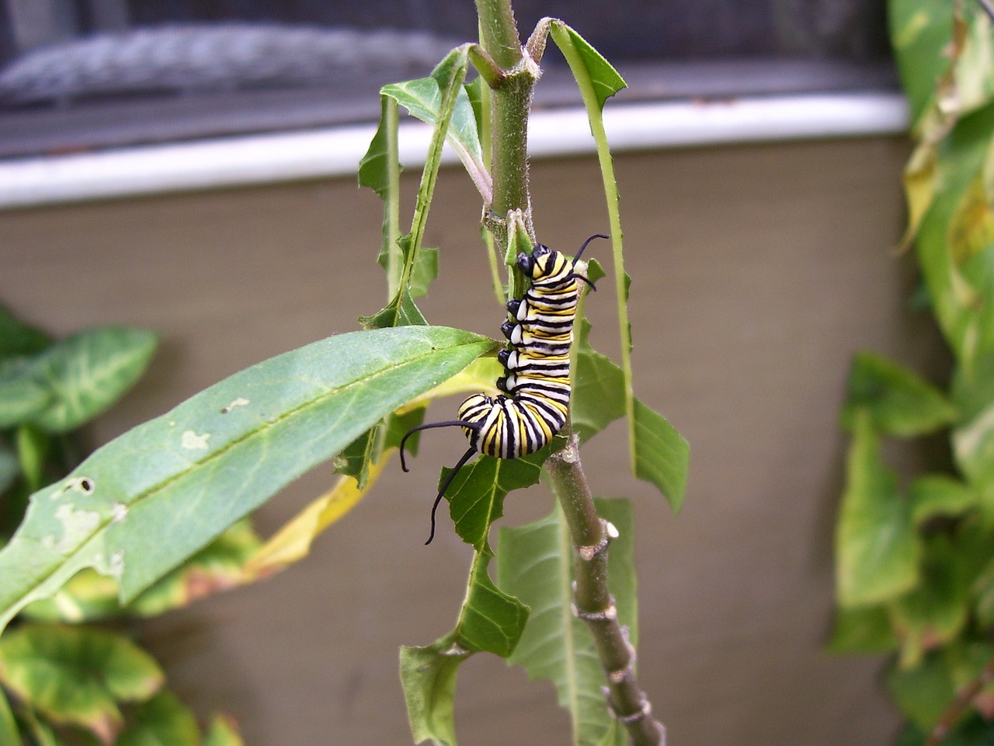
Guess how far the green leaf located at (873, 528) is from the lens. 0.331 m
